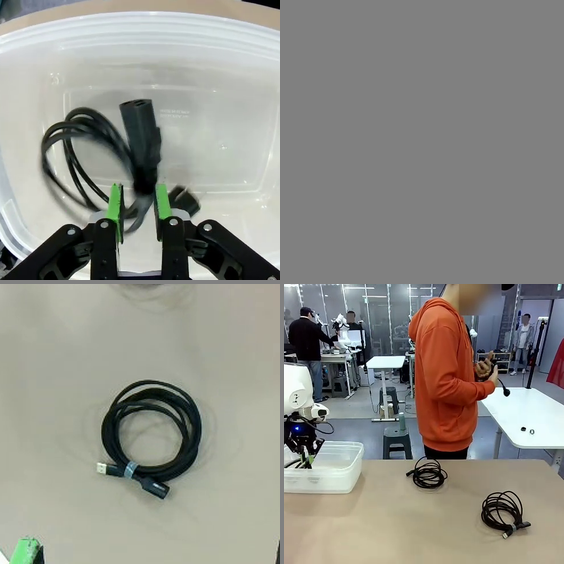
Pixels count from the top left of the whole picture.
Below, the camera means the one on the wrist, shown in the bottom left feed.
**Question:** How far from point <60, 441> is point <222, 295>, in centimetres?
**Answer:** 31.4 cm

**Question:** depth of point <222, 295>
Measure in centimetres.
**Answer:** 58.9 cm

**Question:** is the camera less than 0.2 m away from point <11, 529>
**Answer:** no

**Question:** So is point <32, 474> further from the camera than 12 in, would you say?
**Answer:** yes

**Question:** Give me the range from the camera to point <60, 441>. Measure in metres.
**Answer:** 0.541 m

